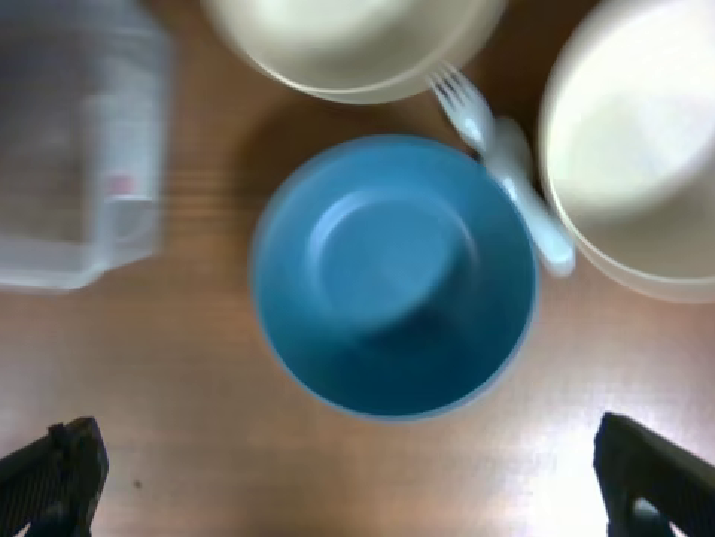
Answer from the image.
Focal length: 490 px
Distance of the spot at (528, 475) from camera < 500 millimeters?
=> Yep
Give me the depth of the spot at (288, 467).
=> 375 millimeters
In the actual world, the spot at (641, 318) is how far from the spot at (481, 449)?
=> 148 millimeters
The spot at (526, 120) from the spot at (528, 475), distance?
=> 259 millimeters
